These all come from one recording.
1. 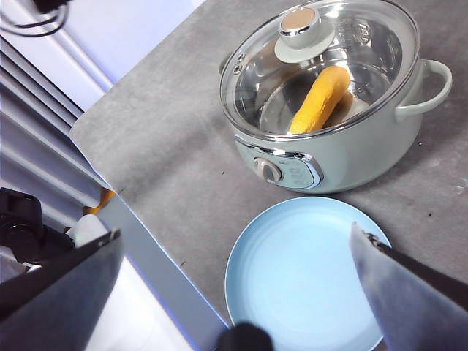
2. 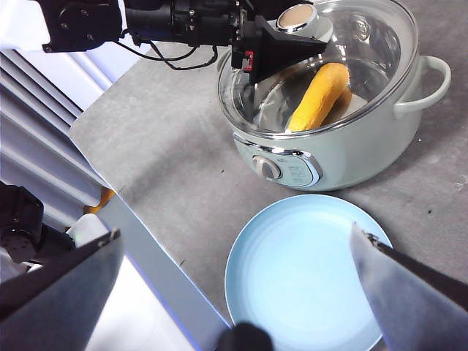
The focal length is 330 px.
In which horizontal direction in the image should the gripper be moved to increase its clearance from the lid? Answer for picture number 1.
Left.
